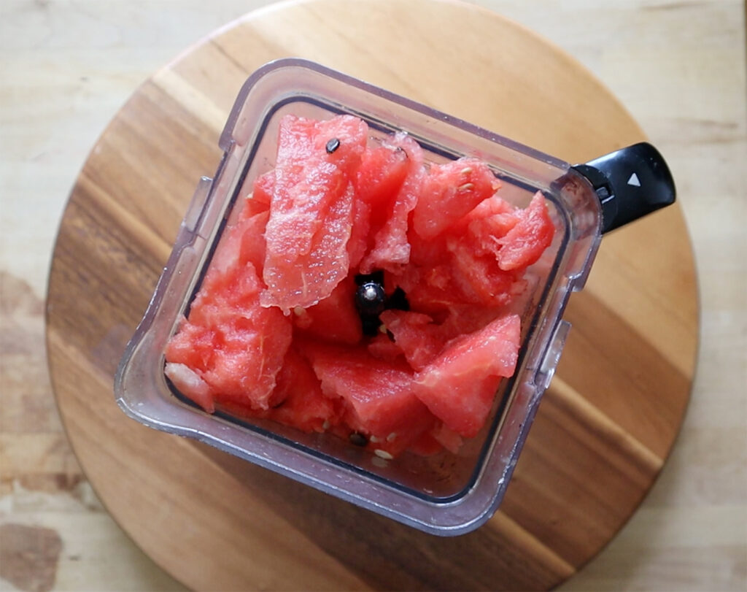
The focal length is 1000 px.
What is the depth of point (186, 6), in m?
0.528
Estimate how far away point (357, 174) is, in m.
0.400
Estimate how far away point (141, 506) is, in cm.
47.0
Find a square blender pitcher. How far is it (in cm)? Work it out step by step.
Location: (332, 452)
Endpoints: (133, 417), (664, 167)
Size in pixels = √((664 − 133)² + (417 − 167)²) = 587 px
Real size ≈ 24.3 cm
Distance from the camera = focal length × real size ÷ size in pixels = 1000 × 24.3 ÷ 587 = 41.4 cm
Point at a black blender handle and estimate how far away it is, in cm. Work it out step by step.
Location: (629, 184)
Endpoints: (595, 190), (671, 175)
Size in pixels = √((671 − 595)² + (190 − 175)²) = 77 px
Real size ≈ 3.1 cm
Distance from the camera = focal length × real size ÷ size in pixels = 1000 × 3.1 ÷ 77 = 40.3 cm
